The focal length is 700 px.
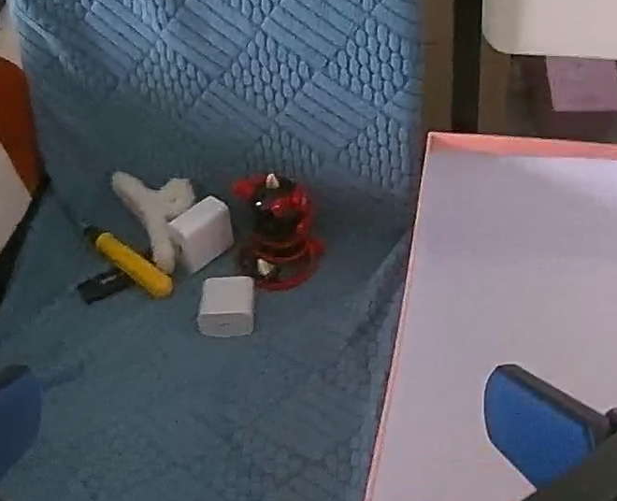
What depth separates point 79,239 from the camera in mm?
637

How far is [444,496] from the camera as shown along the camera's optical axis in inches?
16.94

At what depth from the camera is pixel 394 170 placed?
585 millimetres

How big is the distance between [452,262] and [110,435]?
0.316 m

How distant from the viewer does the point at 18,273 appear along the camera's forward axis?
605 millimetres

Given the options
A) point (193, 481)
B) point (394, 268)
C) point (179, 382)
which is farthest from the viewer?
point (394, 268)

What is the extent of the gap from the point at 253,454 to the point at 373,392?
0.099 meters

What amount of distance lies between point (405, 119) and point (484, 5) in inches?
4.51

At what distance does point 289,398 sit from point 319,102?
9.40 inches

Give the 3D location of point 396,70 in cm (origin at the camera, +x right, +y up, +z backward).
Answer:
(7.0, 14.0, -52.7)

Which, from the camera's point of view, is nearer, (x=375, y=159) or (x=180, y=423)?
(x=180, y=423)

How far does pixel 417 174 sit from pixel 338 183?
69 mm

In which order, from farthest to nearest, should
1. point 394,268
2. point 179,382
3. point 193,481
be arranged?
1. point 394,268
2. point 179,382
3. point 193,481

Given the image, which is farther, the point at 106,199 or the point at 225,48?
the point at 106,199

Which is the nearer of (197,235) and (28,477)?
(28,477)

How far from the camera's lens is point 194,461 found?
1.539 ft

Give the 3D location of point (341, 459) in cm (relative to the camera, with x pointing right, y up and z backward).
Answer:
(2.4, -14.4, -46.2)

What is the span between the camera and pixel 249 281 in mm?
570

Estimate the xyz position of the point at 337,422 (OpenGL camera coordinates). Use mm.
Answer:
(22, -123, -485)

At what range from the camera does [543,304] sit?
547 mm

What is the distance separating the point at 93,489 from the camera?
1.489 feet

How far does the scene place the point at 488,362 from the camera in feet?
1.670

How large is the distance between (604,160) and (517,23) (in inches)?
5.10
